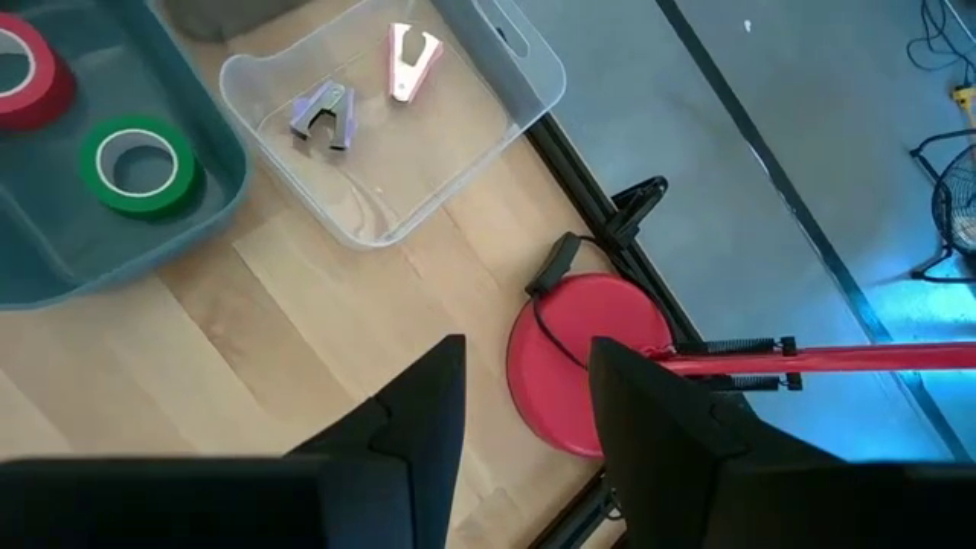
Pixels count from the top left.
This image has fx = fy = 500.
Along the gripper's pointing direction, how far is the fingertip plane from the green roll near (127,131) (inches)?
8.5

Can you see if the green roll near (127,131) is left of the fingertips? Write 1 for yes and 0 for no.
1

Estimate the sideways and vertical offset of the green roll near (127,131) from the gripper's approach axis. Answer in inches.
9.1 to the left / 1.2 up

